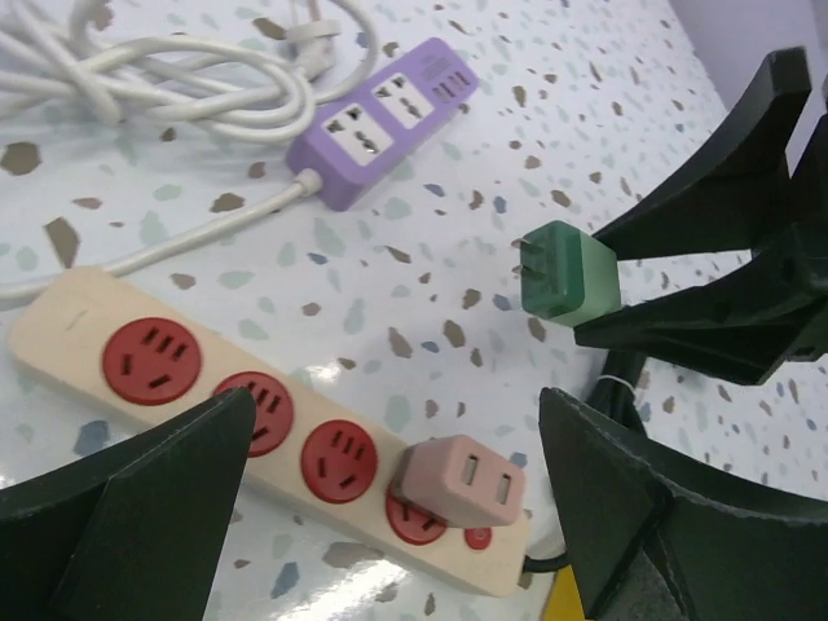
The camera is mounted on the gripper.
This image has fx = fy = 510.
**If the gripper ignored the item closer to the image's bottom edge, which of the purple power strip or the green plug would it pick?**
The purple power strip.

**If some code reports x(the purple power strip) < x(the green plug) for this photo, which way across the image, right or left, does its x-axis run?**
Right.

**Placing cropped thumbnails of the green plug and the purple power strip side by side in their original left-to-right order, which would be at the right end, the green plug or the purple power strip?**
The green plug.

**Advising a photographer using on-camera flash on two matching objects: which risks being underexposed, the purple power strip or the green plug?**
The purple power strip.

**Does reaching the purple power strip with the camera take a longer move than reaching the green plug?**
Yes.

